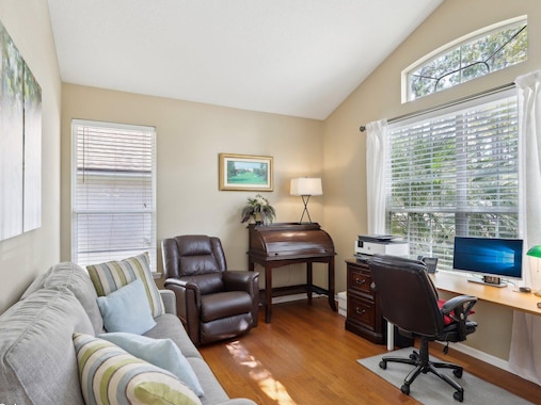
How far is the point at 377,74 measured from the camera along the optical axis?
3.80 m

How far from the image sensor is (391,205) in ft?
12.0

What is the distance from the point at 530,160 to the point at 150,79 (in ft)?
11.4

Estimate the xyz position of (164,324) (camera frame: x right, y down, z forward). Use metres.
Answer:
(-0.72, 0.83, 2.10)

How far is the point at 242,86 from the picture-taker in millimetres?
3684

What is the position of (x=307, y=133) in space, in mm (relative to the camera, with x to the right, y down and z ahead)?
(534, -1007, 4605)

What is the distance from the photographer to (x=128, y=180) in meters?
3.46

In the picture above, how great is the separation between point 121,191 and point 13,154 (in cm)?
226

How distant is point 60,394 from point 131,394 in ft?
0.70

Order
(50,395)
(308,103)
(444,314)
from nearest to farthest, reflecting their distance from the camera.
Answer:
(50,395) < (444,314) < (308,103)

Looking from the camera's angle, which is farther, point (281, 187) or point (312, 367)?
point (281, 187)

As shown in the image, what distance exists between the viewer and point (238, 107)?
406 cm

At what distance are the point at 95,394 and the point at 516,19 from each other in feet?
12.1

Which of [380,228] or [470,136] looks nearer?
[470,136]

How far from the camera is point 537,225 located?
7.82 ft

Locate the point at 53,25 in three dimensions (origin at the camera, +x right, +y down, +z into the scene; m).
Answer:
(-1.80, -1.47, 2.49)

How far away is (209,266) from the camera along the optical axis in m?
3.48

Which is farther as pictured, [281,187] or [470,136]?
[281,187]

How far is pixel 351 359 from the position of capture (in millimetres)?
2718

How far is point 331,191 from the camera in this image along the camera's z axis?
14.8ft

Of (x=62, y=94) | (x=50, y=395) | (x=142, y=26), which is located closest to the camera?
(x=50, y=395)

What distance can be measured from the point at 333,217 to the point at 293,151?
3.59 ft

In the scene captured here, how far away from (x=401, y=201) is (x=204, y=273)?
7.64 ft
